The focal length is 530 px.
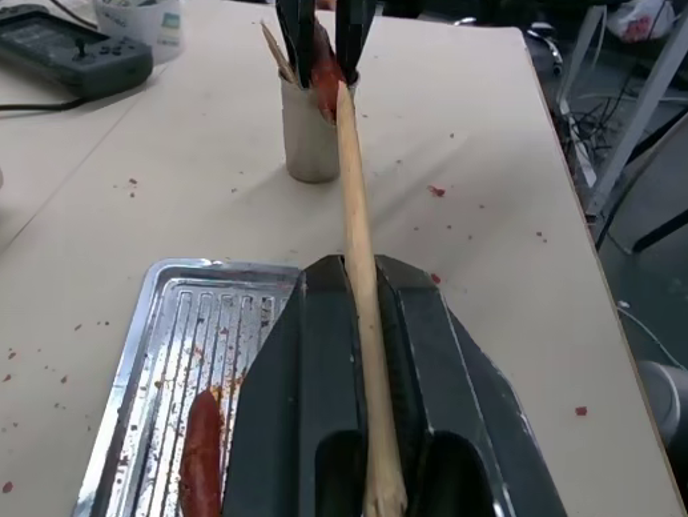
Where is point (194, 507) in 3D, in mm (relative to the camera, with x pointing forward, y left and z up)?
(215, 61, -102)

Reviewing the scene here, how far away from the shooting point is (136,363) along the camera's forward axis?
0.28m

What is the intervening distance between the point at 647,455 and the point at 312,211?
0.828ft

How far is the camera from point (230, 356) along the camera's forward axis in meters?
0.29

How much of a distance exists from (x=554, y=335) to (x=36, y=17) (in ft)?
2.02

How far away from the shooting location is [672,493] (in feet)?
0.83

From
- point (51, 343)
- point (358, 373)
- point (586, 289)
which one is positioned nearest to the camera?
point (358, 373)

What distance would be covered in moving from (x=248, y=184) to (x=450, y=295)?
7.15 inches

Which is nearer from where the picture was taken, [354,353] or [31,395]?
[354,353]

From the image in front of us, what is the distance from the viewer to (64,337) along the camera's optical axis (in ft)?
0.95

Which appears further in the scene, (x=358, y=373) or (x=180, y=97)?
(x=180, y=97)

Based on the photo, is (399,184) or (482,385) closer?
(482,385)

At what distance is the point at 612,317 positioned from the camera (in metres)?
0.34

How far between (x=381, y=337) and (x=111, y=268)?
11.78 inches

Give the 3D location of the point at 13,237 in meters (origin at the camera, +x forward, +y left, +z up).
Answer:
(0.346, 0.227, 0.014)

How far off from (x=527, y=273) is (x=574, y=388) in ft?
0.29

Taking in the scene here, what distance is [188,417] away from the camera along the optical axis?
10.11 inches

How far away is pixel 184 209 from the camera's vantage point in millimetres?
383

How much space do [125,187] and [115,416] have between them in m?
0.21

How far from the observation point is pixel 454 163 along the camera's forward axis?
0.46 metres

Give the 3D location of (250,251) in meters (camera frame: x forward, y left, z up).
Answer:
(0.355, 0.064, 0.005)

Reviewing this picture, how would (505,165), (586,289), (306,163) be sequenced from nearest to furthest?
(586,289)
(306,163)
(505,165)

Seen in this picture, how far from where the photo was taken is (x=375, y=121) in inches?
19.66
